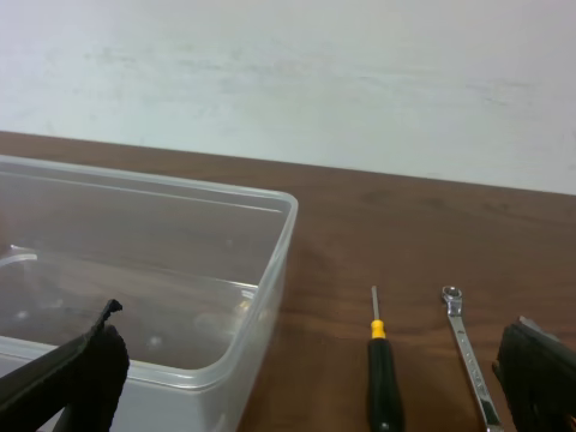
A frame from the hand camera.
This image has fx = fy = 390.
Q1. Suppose a fan blew on the screwdriver at (385, 406) from the side that faces the centre of the picture. Which way would it get pushed, right or left?
a. left
b. right
A1. b

Q2. Judging by the camera image, is 'the gripper is not to the left of the screwdriver at (385, 406)' true or false?
a. true
b. false
A2. b

